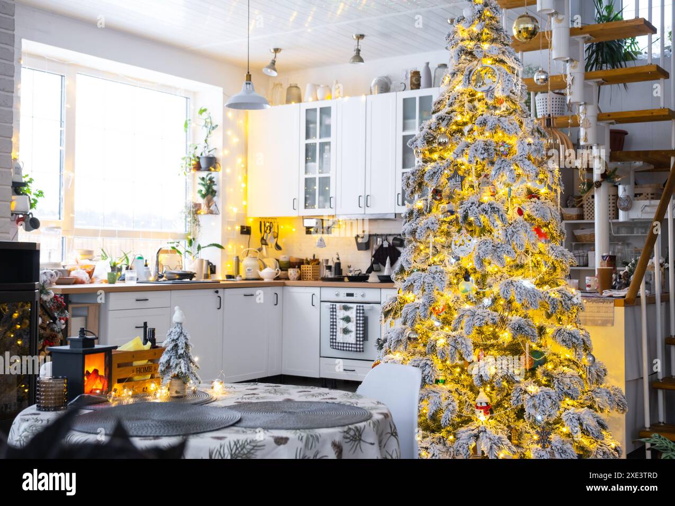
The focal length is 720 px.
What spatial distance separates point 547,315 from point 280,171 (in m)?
3.78

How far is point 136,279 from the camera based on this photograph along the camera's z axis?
5.68m

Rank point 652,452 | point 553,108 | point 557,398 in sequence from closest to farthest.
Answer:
point 557,398 < point 652,452 < point 553,108

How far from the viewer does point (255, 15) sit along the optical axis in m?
5.33

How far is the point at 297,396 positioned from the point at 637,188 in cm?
416

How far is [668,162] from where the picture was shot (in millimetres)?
4965

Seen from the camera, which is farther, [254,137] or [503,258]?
[254,137]

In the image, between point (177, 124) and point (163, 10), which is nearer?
point (163, 10)

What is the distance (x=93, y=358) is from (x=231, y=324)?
12.8ft

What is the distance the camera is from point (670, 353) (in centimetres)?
431

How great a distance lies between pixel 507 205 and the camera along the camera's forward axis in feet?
11.3

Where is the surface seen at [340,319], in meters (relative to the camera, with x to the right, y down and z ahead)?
(0.03, 0.54, 5.83)

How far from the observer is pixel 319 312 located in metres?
5.99

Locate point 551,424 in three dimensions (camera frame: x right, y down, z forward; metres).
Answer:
(0.96, 0.77, 3.22)

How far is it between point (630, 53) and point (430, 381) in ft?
11.9

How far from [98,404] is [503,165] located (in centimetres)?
216

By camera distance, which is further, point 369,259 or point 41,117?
point 369,259

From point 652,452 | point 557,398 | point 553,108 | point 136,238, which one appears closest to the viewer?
point 557,398

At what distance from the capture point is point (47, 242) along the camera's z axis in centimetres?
538

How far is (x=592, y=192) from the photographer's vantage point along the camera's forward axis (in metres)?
5.43

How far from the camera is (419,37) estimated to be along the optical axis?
5.85 meters

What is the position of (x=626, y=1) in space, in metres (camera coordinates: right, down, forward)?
(2.43, -2.12, 6.05)

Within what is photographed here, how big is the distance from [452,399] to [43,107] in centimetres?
388
